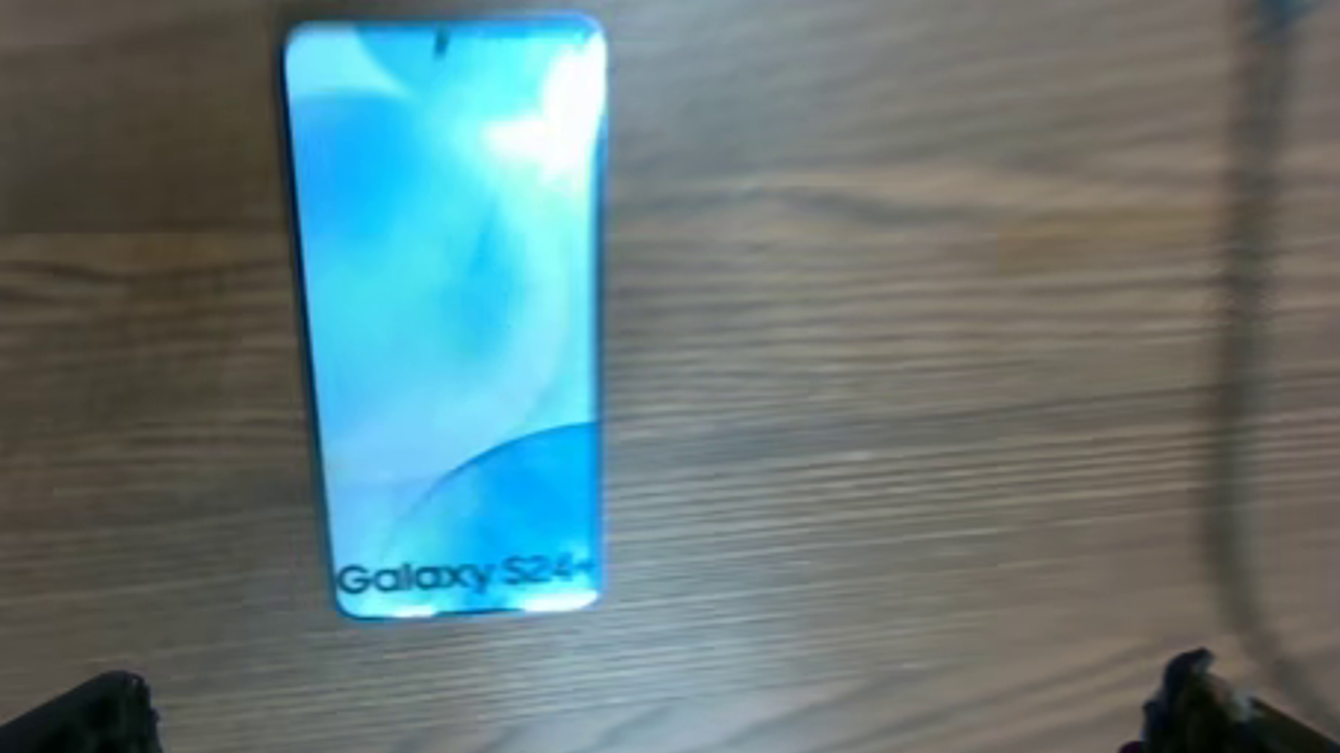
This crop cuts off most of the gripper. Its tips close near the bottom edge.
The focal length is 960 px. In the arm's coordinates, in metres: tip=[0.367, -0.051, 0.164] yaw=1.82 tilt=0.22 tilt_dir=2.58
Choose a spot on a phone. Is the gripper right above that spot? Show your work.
Phone: at (447, 110)
Going straight down, the gripper lands at: (518, 334)
Error right in the picture ≈ -0.016 m
Error up in the picture ≈ 0.055 m
Picture right, in the arm's axes = (cos(yaw), sin(yaw)) = (cos(1.82), sin(1.82)) = (-0.247, 0.969)
Picture up, in the arm's axes = (-sin(yaw), cos(yaw)) = (-0.969, -0.247)
Move = error right × picture right + error up × picture up = -0.016 × (-0.247, 0.969) + 0.055 × (-0.969, -0.247) = (-0.049, -0.029) m
Goal = tip + move = (0.367, -0.051) + (-0.049, -0.029) = (0.318, -0.080) m
Length of the move = √((-0.049)² + (-0.029)²) = 0.057 m
Lined up (within 0.02 m)? 0.057 ≥ 0.02, so no
